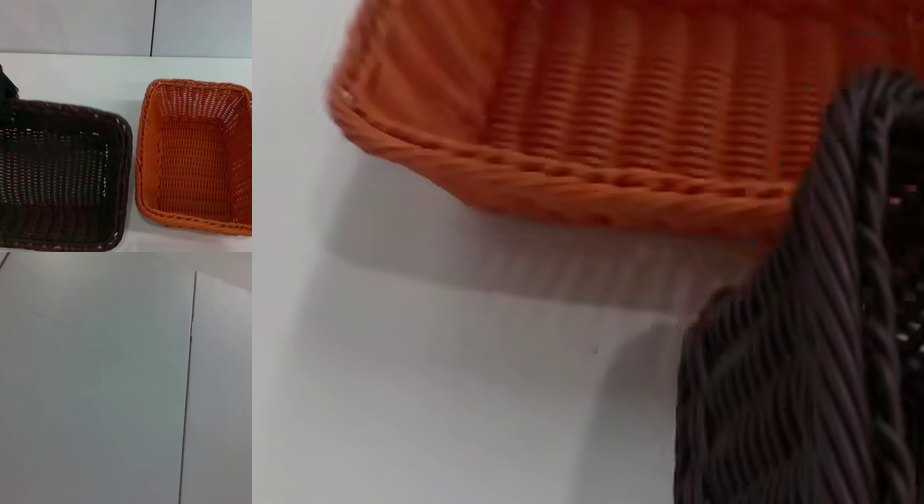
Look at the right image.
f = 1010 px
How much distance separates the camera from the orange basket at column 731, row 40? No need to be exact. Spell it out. fifty-two centimetres
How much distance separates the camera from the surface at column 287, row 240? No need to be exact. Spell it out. forty-nine centimetres
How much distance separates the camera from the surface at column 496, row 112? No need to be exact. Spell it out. fifty-one centimetres
